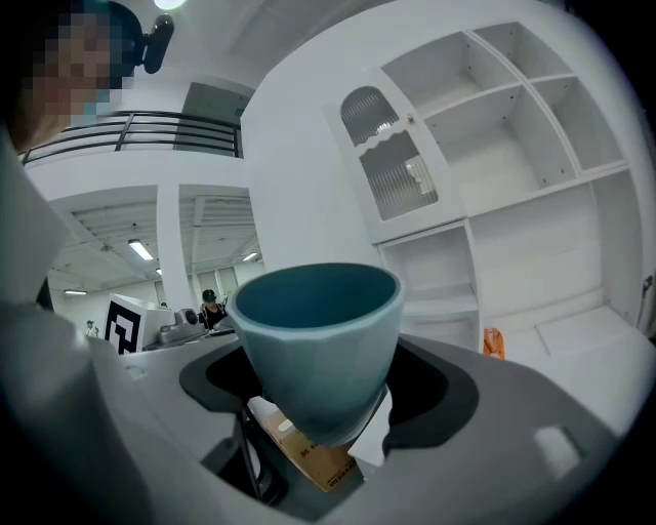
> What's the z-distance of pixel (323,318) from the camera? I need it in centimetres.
9.5 cm
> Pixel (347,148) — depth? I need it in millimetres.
475 mm
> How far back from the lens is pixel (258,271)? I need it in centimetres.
518.8 cm
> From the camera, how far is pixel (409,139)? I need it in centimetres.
35.1 cm
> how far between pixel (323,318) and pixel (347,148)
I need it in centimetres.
58.4 cm
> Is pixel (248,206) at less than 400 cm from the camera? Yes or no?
Yes
